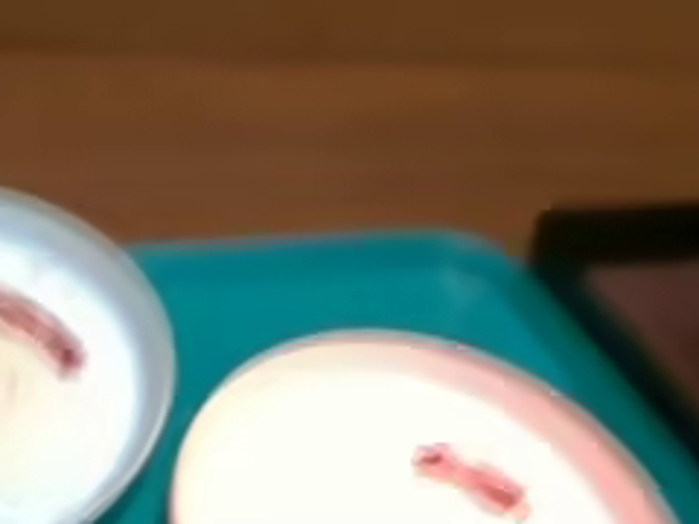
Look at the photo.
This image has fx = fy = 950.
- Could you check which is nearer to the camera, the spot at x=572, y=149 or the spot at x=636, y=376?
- The spot at x=636, y=376, it seems.
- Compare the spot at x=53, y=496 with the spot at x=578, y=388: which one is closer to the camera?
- The closer one is the spot at x=53, y=496.
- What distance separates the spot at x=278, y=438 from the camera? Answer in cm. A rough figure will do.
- It's 37 cm away.
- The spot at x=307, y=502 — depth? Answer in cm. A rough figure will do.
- Approximately 36 cm.
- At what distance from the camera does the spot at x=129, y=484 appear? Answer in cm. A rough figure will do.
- The depth is 34 cm.
